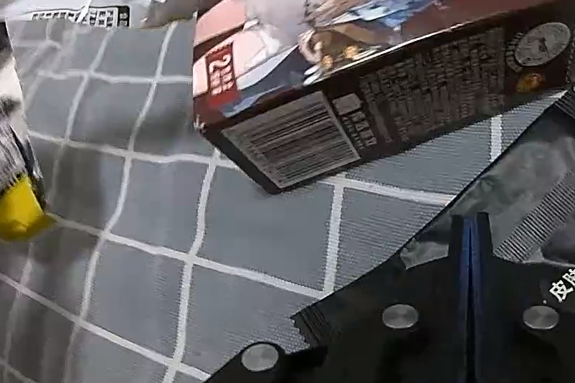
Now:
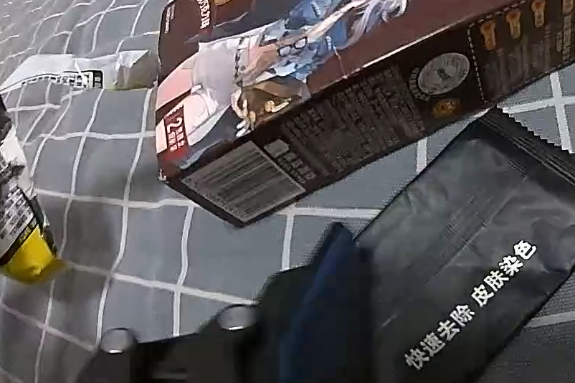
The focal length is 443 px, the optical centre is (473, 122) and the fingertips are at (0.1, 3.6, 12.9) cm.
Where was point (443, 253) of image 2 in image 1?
[520, 247]
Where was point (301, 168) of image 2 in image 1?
[364, 132]
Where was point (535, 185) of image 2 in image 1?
out of view
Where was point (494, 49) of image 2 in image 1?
out of view
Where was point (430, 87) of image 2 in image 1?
[525, 56]
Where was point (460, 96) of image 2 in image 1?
[548, 72]
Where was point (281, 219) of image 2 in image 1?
[326, 190]
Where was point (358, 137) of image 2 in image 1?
[434, 103]
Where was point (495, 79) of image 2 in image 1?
out of view
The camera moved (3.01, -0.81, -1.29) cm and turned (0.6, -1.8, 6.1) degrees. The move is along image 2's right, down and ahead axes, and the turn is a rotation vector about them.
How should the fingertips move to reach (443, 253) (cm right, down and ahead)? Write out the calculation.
Same point in image 1: (520, 247)
Lens distortion: small
Without the rotation = (520, 247) rotated by (-0.6, 1.8, -6.1) degrees = (548, 246)
Shift in x = 548 - 443 = 105 px
Pixels from centre = 548 - 473 = 75 px
Depth = (focal length · move right - pixels from centre · move ahead) / shift = (443 · 3.01 - 75 · (-1.29)) / 105 = (1333.43 - (-96.75)) / 105 = 1430.18 / 105 = 13.6 cm
Right of the camera ≈ -0.9 cm
Down from the camera ≈ 4.2 cm
Offset = (right, down, depth) - fingertips = (-0.9, 4.2, 13.6) - (0.1, 3.6, 12.9) = (-1.0, 0.6, 0.7) cm
Between the fingers? maybe
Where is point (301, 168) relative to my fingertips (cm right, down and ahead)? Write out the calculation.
Same point in image 1: (364, 132)
Lens distortion: too large to triangulate
Depth by eye ≈ 13.7 cm
Right of the camera ≈ -5.6 cm
Down from the camera ≈ 1.5 cm
Offset = (right, down, depth) - fingertips = (-5.6, 1.5, 13.7) - (0.1, 3.6, 12.9) = (-5.7, -2.1, 0.8) cm
Between the fingers? no
